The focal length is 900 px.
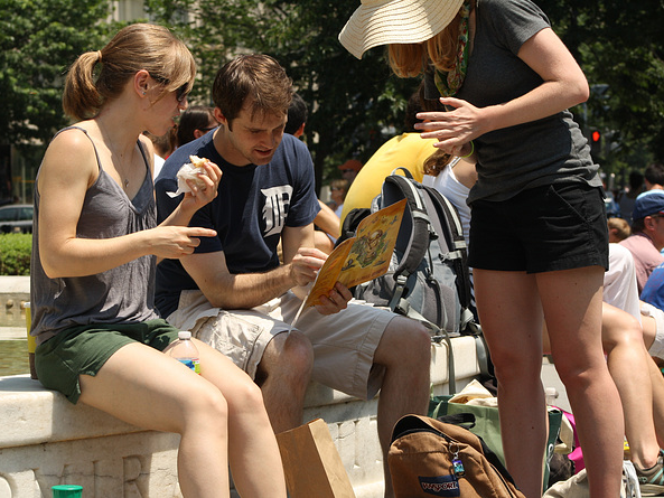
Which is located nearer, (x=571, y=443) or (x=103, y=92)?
(x=103, y=92)

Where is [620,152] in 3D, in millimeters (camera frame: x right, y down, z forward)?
(7151, -2384, 22284)

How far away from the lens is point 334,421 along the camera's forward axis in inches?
150

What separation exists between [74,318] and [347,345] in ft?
3.64

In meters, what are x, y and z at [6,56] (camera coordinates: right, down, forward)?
(-11.41, -6.74, 31.36)

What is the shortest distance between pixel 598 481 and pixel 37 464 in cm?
183

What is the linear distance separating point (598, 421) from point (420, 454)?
0.65 metres

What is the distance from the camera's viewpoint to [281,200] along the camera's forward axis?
12.3 ft

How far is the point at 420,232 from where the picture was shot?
14.0 feet

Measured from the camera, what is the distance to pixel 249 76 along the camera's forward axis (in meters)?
3.53

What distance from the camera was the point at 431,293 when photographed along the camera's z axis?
4.26 meters

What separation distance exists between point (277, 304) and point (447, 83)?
4.05 feet

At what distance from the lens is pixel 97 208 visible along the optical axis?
2.96 m

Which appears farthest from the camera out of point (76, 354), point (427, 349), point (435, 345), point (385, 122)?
point (385, 122)

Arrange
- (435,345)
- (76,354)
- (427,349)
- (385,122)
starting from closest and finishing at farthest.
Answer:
(76,354) → (427,349) → (435,345) → (385,122)

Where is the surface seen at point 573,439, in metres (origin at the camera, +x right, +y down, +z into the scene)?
(1.18, 0.93, 4.38)

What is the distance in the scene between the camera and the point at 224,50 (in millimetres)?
22545

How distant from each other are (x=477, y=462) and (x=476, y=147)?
1089 mm

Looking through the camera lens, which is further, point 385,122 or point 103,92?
point 385,122

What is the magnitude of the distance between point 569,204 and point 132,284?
59.1 inches

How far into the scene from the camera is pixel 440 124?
9.07 feet

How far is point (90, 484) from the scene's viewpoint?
3028 millimetres

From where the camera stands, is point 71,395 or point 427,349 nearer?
point 71,395
